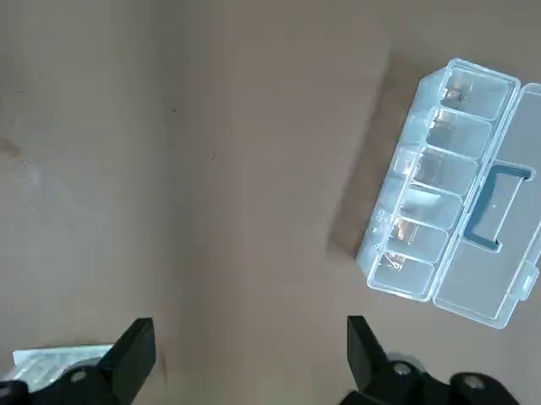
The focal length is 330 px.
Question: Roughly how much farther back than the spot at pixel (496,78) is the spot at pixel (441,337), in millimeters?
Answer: My estimate is 188 mm.

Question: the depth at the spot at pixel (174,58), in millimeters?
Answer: The camera is 534 mm from the spot at pixel (174,58).

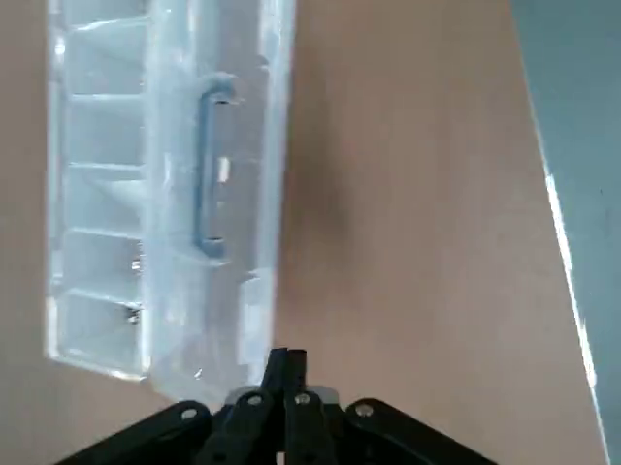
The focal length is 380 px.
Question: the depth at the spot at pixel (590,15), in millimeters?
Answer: The camera is 271 mm from the spot at pixel (590,15).

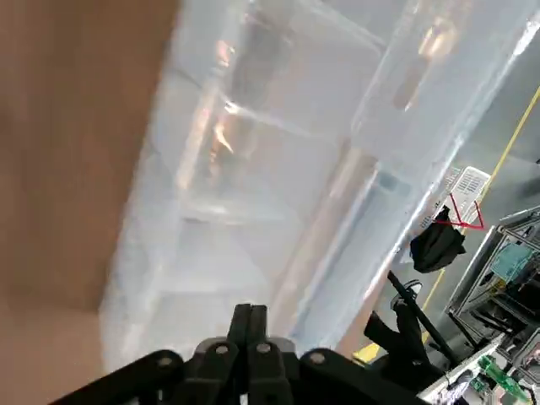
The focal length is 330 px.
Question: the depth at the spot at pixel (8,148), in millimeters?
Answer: The camera is 197 mm from the spot at pixel (8,148).

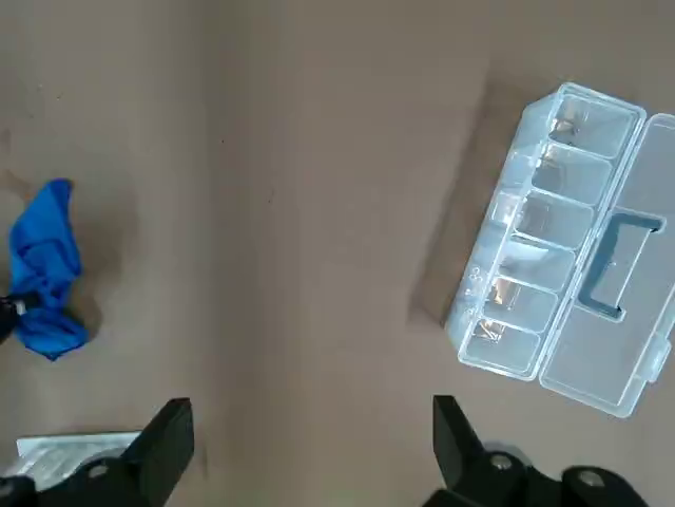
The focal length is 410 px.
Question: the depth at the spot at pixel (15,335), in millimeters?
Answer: The camera is 609 mm from the spot at pixel (15,335).

